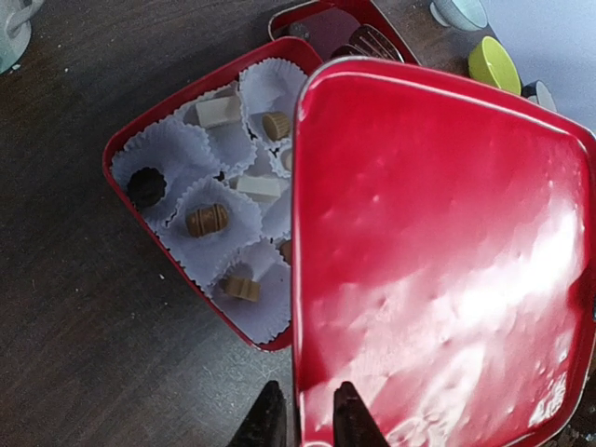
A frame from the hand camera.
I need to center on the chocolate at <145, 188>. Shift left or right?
Left.

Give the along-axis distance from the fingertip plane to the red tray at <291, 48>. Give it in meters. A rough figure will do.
0.21 meters.

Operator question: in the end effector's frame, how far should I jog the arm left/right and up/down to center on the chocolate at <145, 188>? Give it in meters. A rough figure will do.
Left by 0.12 meters, up by 0.03 meters.

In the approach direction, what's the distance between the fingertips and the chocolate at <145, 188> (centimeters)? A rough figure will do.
14 centimeters.

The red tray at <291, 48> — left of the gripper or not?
Yes.

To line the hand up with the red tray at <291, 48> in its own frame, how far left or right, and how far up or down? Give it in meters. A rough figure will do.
Left by 0.02 meters, up by 0.13 meters.

